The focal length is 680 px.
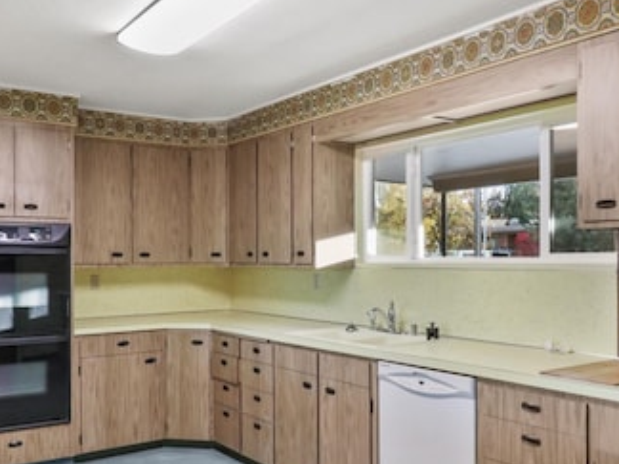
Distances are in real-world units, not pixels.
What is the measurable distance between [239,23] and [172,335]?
8.41ft

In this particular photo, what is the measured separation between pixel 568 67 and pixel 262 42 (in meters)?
1.52

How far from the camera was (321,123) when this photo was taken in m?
4.42

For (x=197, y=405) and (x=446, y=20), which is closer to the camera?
(x=446, y=20)

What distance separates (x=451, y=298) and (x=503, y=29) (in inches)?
57.6

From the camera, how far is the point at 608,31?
2.73m

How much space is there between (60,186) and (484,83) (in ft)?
9.41

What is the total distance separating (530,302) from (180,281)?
10.8 feet

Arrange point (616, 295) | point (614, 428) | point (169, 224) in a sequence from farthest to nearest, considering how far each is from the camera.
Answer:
point (169, 224) > point (616, 295) > point (614, 428)

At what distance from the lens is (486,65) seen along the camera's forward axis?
3.25 metres

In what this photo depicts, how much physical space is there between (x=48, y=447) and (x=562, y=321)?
3.35 m

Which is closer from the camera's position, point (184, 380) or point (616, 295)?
point (616, 295)

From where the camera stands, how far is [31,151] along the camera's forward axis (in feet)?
14.9

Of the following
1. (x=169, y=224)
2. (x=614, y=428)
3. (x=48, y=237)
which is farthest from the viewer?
(x=169, y=224)

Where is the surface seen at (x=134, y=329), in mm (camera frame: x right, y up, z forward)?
(-1244, -702, 4839)

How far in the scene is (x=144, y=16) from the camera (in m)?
3.00

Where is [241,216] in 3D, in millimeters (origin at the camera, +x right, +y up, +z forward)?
(-520, 110, 5272)

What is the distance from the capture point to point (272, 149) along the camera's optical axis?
4922 millimetres

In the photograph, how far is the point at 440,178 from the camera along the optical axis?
407 cm

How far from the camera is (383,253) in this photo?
4.47 metres

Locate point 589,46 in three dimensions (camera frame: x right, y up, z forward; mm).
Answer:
(1145, 752, 2785)

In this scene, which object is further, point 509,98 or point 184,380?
point 184,380

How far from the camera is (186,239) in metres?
5.47
